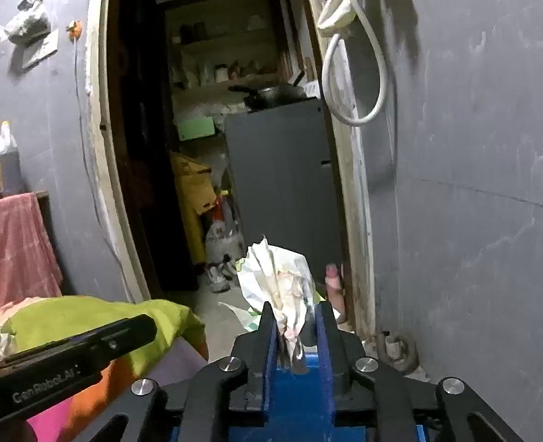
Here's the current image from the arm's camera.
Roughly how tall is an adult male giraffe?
About 5 to 5.5 metres
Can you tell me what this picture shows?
A black gripper holds up a crumpled, mostly white piece of material over something blue, with grey walls and an open doorway to a cluttered storage area behind it.
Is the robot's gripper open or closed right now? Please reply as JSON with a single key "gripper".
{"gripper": "closed"}
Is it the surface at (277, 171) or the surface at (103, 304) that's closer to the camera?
The surface at (103, 304)
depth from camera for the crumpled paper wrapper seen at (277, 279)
Roughly 11.9 cm
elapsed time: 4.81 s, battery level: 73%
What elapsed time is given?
4.81 s
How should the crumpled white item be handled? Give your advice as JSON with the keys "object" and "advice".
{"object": "crumpled white item", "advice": "Keep a light but steady grip so it doesn't tear or slip, and move it slowly."}
